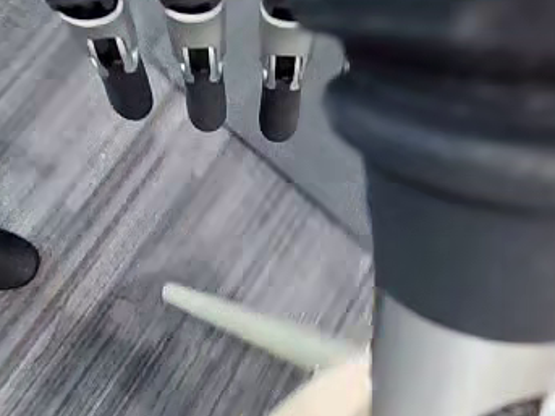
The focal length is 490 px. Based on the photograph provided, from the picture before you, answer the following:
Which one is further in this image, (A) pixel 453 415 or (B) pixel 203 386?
(B) pixel 203 386

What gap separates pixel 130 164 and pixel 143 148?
0.090 ft

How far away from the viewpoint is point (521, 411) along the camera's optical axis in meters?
0.07

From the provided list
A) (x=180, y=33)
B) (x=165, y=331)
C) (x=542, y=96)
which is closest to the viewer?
(x=542, y=96)

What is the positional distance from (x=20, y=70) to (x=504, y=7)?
628 millimetres

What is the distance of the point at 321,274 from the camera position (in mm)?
716

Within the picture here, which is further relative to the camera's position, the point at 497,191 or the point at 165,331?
the point at 165,331

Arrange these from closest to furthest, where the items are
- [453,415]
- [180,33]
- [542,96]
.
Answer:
[542,96] < [453,415] < [180,33]

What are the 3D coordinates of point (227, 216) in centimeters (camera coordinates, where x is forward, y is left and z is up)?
(65.9, 6.9, -1.1)

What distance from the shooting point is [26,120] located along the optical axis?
1.846 ft

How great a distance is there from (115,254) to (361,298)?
14.59 inches

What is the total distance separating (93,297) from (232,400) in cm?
22.7

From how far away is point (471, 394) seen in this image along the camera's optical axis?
6.7 centimetres

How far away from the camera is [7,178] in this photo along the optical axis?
0.55 m

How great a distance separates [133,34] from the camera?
0.474ft

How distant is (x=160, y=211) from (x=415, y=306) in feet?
1.90

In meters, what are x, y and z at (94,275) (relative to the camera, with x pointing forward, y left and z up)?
(0.576, 0.220, -0.082)

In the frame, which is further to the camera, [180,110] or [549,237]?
[180,110]

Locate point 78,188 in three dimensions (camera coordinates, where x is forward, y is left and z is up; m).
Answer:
(0.579, 0.240, 0.023)

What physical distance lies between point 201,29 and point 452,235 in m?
0.12

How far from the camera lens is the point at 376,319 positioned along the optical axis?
75mm

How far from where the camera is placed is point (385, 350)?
0.07m

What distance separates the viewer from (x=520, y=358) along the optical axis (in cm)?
6.1
